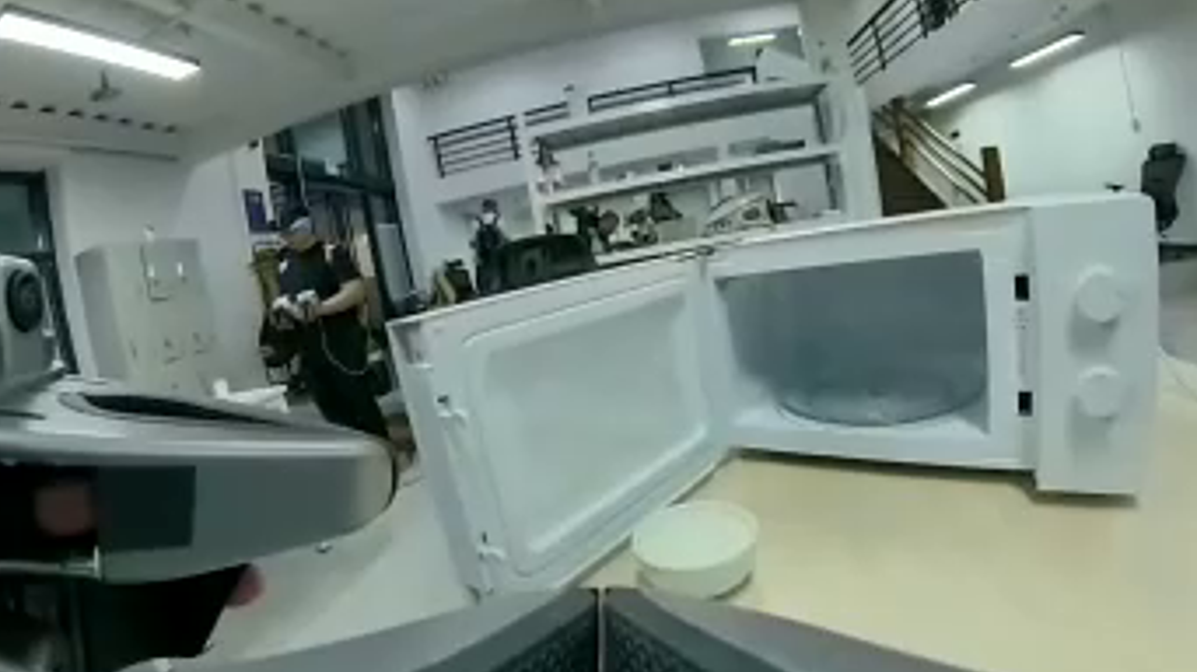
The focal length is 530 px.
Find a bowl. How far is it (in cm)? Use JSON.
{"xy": [694, 547], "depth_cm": 40.2}
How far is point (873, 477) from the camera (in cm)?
51.7
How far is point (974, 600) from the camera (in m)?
0.308
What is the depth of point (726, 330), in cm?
61.9
